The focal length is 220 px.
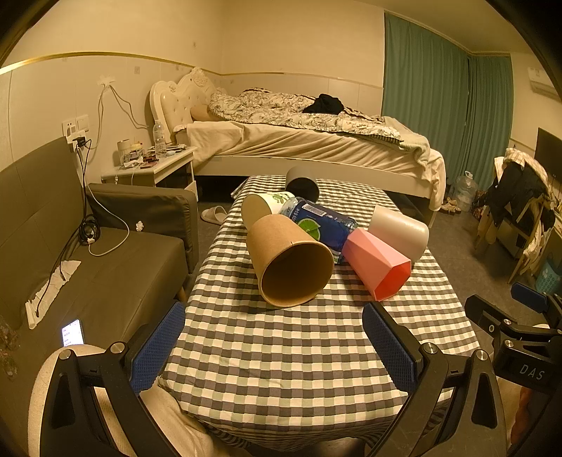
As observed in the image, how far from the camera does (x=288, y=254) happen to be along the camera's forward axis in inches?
11.85

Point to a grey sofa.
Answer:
(84, 255)

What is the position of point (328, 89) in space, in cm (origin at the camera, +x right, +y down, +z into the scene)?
(69.8, -190.0, 217.8)

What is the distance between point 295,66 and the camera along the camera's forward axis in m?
2.046

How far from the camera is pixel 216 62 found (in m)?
1.921

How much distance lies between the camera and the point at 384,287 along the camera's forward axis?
0.773 ft

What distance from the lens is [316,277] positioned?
0.260 m

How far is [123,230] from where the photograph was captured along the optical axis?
28.24 inches

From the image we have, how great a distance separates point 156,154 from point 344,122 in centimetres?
113.3

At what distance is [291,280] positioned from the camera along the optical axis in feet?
0.905

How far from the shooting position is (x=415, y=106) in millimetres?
2086

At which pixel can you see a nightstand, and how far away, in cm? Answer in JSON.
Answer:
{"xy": [151, 169], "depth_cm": 84.0}

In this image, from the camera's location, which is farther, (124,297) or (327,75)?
(327,75)

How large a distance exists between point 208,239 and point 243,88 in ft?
7.299

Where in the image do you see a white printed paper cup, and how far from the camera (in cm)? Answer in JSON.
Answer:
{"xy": [260, 207], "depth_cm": 32.7}

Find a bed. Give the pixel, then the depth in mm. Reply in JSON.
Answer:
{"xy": [309, 144], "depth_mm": 1226}

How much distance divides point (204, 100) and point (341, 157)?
1.328 metres

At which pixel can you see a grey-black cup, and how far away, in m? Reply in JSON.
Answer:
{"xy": [302, 185], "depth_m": 0.418}

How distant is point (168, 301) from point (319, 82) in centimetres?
280.3

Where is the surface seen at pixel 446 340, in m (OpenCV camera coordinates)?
(0.223, 0.128, 0.189)

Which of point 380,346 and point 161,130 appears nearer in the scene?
point 380,346

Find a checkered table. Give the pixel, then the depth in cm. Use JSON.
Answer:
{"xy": [281, 352], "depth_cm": 19.8}

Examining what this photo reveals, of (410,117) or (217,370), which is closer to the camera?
(217,370)
